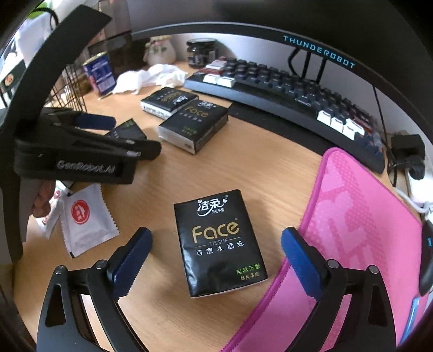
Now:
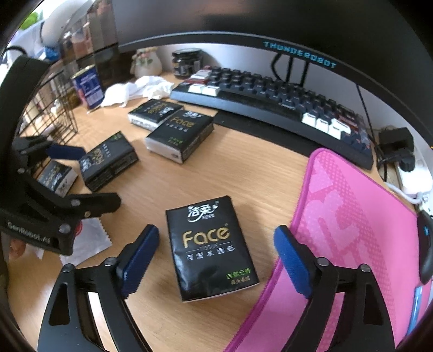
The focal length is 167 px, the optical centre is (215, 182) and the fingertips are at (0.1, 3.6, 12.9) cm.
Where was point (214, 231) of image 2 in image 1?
[224, 225]
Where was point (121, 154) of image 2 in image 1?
[132, 142]
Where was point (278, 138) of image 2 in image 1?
[293, 134]
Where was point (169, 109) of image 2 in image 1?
[183, 98]
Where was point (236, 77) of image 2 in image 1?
[252, 70]
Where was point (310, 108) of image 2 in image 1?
[325, 106]
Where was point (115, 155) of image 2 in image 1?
[127, 142]
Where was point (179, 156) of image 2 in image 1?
[192, 146]
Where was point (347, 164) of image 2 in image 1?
[359, 166]
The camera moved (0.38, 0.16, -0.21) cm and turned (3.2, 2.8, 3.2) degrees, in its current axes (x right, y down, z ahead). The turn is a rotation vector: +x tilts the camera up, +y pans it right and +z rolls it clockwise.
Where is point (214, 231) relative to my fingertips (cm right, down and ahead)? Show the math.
Same point in image 1: (224, 225)
Lens distortion: small
Without the rotation = (224, 225) rotated by (-3.2, -2.8, -3.2) degrees = (219, 235)
Shift in x = 219 - 214 = 5 px, too small to triangulate
Estimated depth ≈ 9.8 cm
Right of the camera = (x - centre x) · depth / focal length = (214 - 215) · 9.8 / 167 = -0.1 cm
Down from the camera = (y - centre y) · depth / focal length = (231 - 182) · 9.8 / 167 = 2.9 cm
From the fingertips = (right, down, depth) - fingertips = (-0.1, 2.9, 9.8) - (0.1, 3.6, 12.9) = (-0.2, -0.7, -3.1) cm
Would closing now pinch that exact spot? maybe
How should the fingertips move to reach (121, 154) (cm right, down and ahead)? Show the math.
Same point in image 1: (132, 142)
Lens distortion: too large to triangulate
Estimated depth ≈ 13.9 cm
Right of the camera ≈ -9.0 cm
Down from the camera ≈ -2.6 cm
From the fingertips = (right, down, depth) - fingertips = (-9.0, -2.6, 13.9) - (0.1, 3.6, 12.9) = (-9.1, -6.2, 1.0) cm
Would closing now pinch that exact spot? no
